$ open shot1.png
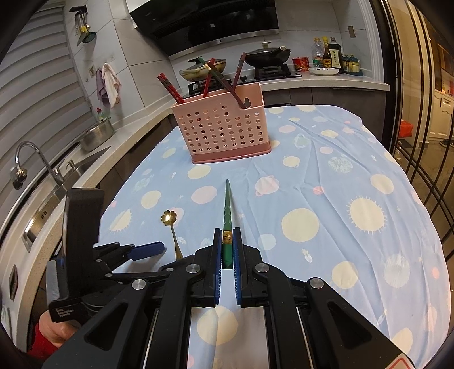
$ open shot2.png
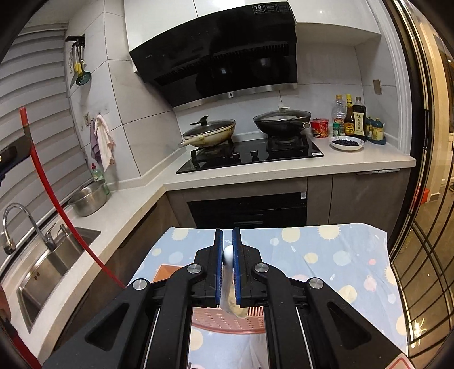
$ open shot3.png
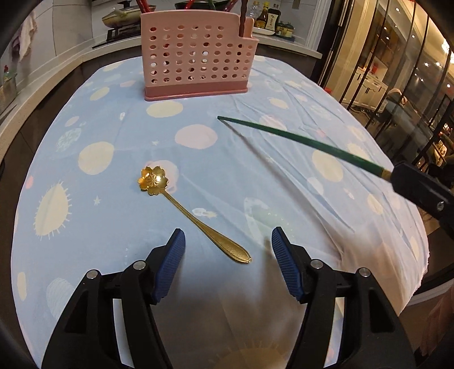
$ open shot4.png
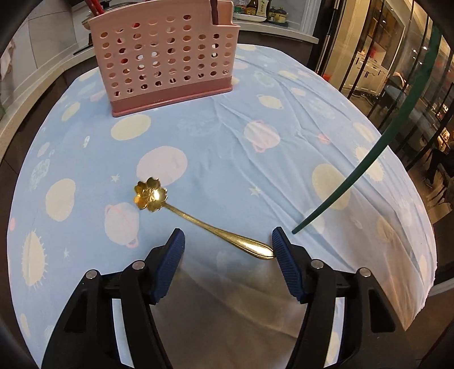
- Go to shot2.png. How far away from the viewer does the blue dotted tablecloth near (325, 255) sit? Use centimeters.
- roughly 36.1cm
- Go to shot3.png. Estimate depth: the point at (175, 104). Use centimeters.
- roughly 23.4cm
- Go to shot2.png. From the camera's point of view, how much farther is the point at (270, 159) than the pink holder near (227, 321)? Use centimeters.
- roughly 56.6cm
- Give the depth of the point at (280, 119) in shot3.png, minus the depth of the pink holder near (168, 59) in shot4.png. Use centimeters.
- 8.6cm
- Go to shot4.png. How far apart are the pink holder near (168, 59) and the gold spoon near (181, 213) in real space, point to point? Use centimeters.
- roughly 17.6cm
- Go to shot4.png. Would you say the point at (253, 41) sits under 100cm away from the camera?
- yes
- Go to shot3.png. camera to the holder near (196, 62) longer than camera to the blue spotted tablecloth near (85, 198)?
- yes
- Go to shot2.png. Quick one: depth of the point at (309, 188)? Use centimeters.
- roughly 71.7cm
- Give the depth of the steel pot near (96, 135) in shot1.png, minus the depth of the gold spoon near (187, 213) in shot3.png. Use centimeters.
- 63.3cm
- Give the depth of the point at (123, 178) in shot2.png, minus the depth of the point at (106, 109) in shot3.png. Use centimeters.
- 69.0cm
